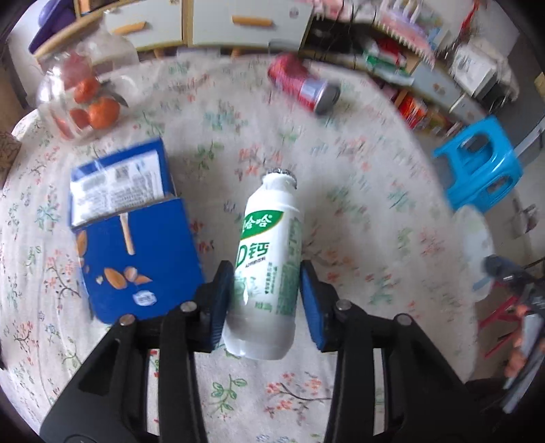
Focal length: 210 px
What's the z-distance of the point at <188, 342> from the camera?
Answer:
6.0 cm.
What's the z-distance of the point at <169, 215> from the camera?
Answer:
12.5 cm.
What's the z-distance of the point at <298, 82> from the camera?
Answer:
19.9 cm.
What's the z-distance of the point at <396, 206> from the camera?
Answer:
19.9 cm.
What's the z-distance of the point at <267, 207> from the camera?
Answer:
12.0 cm.
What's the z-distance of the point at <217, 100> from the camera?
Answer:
20.9 cm.
